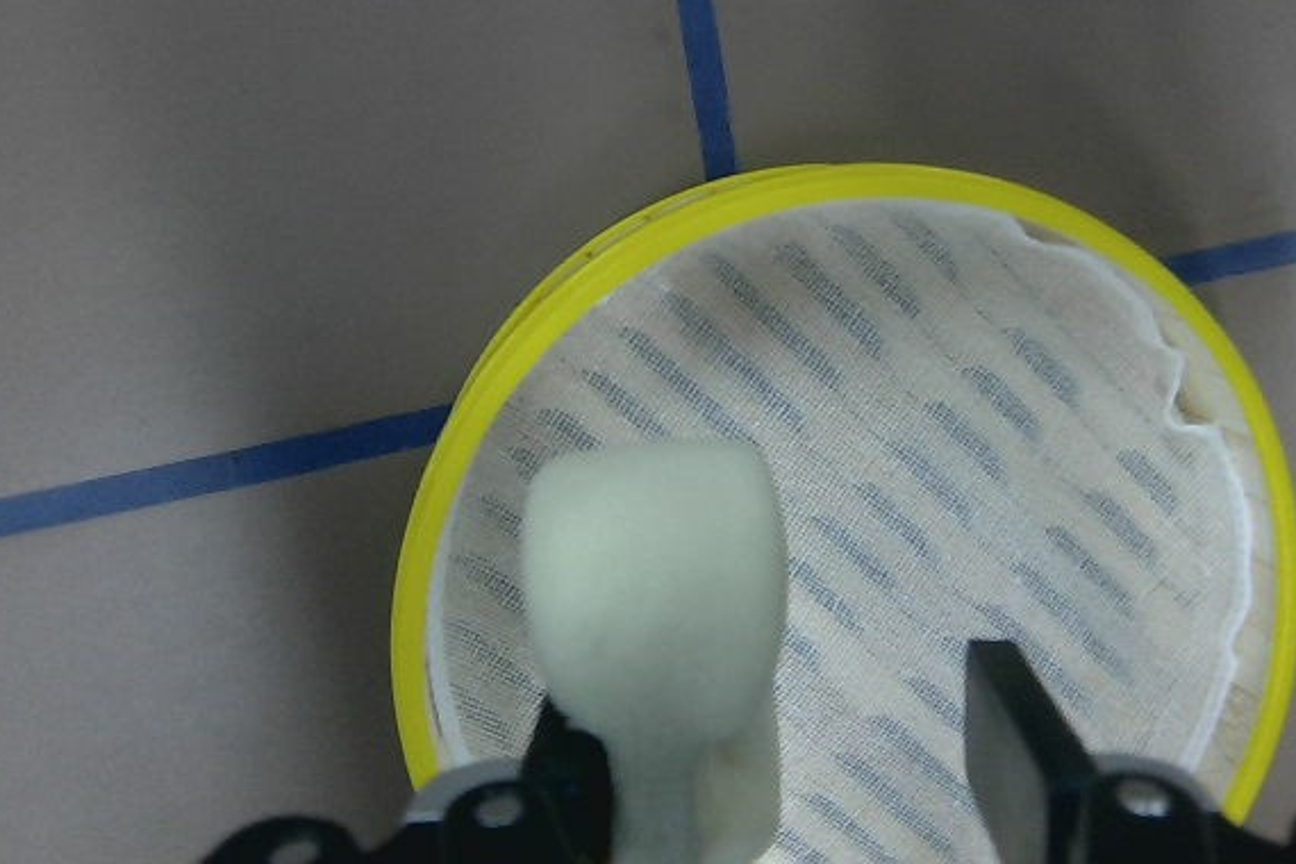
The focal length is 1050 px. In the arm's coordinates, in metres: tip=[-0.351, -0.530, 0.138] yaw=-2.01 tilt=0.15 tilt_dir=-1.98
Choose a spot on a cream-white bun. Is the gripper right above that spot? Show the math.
Cream-white bun: at (653, 592)
Spot straight below the gripper: (785, 699)
Gap right in the image ≈ -0.020 m
Gap up in the image ≈ 0.022 m
Image right, in the arm's axes = (cos(yaw), sin(yaw)) = (cos(-2.01), sin(-2.01)) = (-0.425, -0.905)
Image up, in the arm's axes = (-sin(yaw), cos(yaw)) = (0.905, -0.425)
Move = gap right · image right + gap up · image up = -0.020 · (-0.425, -0.905) + 0.022 · (0.905, -0.425) = (0.028, 0.009) m
New position = tip + move = (-0.351, -0.530) + (0.028, 0.009) = (-0.323, -0.521) m
Distance to move = √(0.028² + 0.009²) = 0.029 m
Lined up (within 0.02 m)? 0.029 ≥ 0.02, so no
